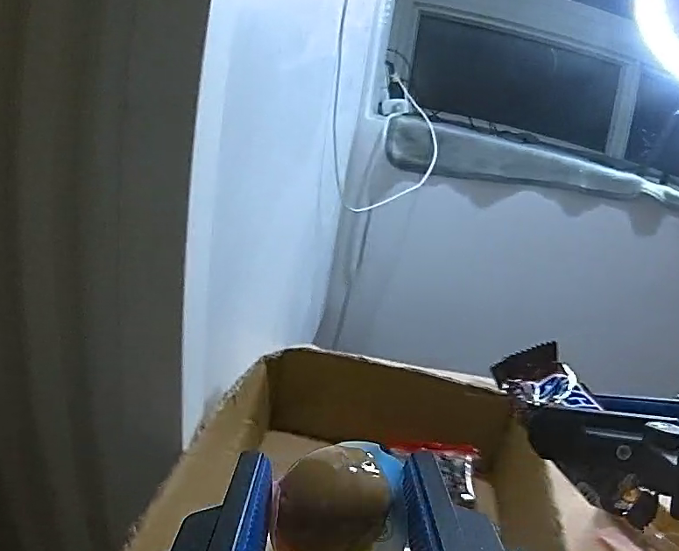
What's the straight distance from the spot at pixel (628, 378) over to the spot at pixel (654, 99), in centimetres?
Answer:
Straight line: 102 centimetres.
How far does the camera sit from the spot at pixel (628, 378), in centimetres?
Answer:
Roughly 88 centimetres.
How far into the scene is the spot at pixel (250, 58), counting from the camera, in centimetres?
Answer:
Looks like 25 centimetres.
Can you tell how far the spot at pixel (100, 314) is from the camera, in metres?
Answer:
Roughly 0.22 metres.
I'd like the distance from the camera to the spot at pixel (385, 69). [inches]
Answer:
Its depth is about 42 inches.
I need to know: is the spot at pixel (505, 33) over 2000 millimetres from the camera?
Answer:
no
